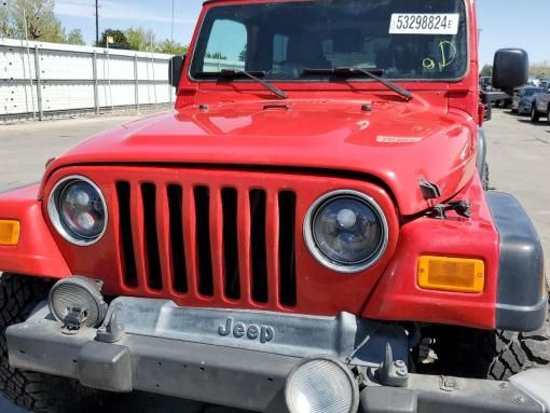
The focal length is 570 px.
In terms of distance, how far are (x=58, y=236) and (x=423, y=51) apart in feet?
6.87

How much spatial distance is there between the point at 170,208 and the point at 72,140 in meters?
13.0

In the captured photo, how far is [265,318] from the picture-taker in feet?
6.40

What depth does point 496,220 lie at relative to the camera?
1.93 metres

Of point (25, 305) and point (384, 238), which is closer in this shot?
point (384, 238)

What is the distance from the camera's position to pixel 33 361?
80.6 inches

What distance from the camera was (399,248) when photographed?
183 centimetres

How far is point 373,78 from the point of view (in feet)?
9.89

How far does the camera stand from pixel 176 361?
188 cm

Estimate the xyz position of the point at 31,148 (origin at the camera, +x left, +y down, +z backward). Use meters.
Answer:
(5.32, -1.27, -12.46)

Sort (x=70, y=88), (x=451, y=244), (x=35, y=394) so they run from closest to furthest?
(x=451, y=244) → (x=35, y=394) → (x=70, y=88)

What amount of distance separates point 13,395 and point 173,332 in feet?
3.54

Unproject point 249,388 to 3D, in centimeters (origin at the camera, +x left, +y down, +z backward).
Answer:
(8, 58, -181)

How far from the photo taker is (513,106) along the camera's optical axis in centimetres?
2823

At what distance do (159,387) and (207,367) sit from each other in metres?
0.20

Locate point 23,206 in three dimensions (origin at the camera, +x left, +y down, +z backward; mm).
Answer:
(978, 0, -2215)

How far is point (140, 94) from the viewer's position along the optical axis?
25.0 m

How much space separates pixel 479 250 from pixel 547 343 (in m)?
0.55

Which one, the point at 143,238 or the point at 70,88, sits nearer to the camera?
the point at 143,238

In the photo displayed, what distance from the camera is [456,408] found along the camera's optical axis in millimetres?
1674

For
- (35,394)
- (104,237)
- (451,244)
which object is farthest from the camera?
(35,394)

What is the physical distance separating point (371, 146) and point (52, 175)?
1207 millimetres

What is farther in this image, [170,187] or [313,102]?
[313,102]
